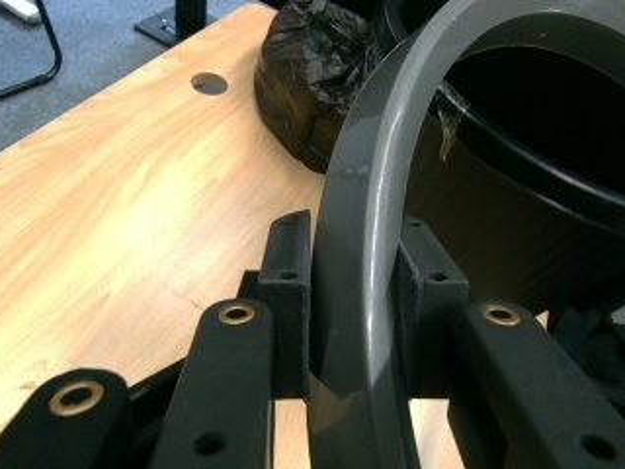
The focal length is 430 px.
Work out which of the surface at 333,196 and the surface at 14,341 is closer to the camera.
Answer:
The surface at 333,196
How much distance separates the camera from the surface at 38,229?
Answer:
39.6 cm
The surface at 43,237 or the surface at 321,321, which one's closer?
Answer:
The surface at 321,321
Not the pixel distance, the real one: how far is the surface at 280,446 from the surface at 14,341?
Answer:
23.1 cm
